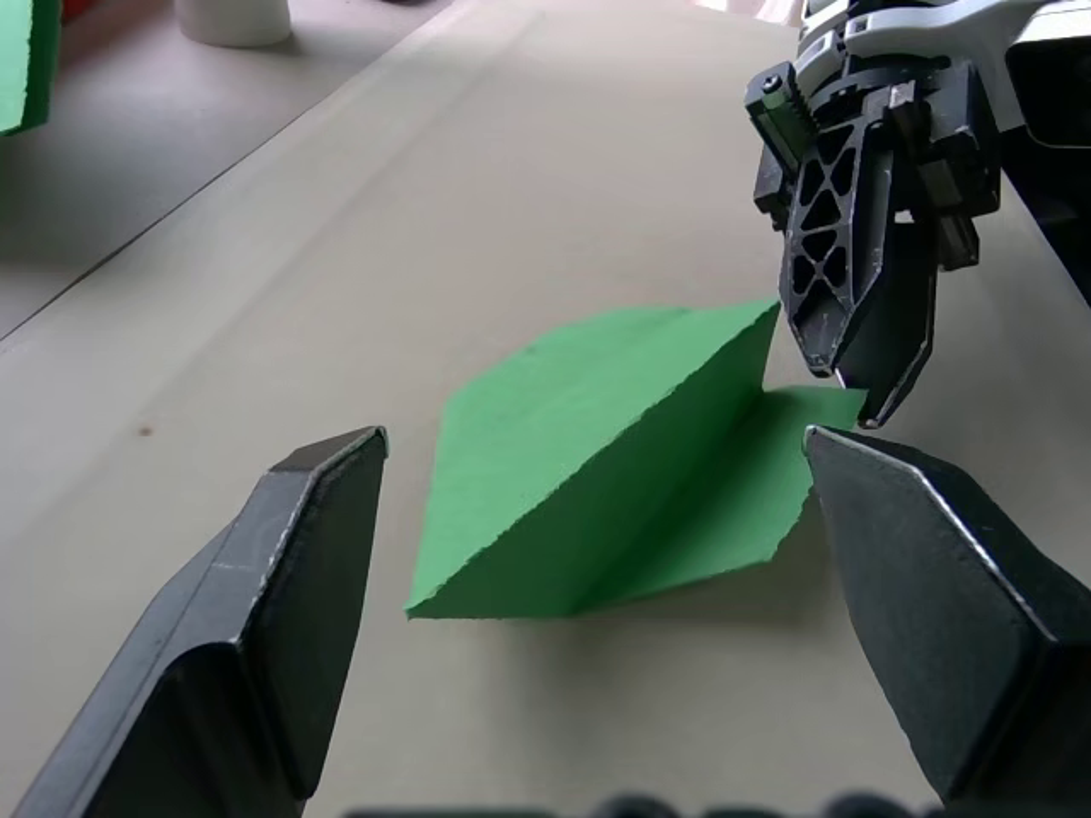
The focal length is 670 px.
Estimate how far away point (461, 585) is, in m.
0.140
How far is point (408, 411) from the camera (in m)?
0.210
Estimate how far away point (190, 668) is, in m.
0.056
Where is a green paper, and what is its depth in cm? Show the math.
Position in the image: (694, 495)
Edge pixels: (428, 506), (859, 394)
Apparent size = √((859 - 428)² + (506 - 394)²) = 445 px
Physical size ≈ 12.1 cm
Depth = focal length × physical size / apparent size = 670 × 12.1 / 445 = 18.2 cm
